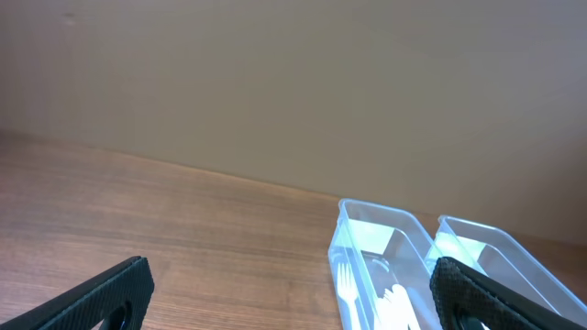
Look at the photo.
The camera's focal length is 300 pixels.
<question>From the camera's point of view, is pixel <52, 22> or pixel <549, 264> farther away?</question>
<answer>It's pixel <549, 264>.</answer>
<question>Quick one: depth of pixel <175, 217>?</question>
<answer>The camera is 48.6 centimetres from pixel <175, 217>.</answer>
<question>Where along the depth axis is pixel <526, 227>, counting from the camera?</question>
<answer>Roughly 77.5 centimetres.</answer>
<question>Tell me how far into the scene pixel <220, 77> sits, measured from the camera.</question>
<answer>The camera is 57.4 centimetres from pixel <220, 77>.</answer>
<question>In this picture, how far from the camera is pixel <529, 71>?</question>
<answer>About 59.7 centimetres.</answer>
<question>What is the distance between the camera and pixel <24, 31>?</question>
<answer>Maybe 52.4 centimetres.</answer>
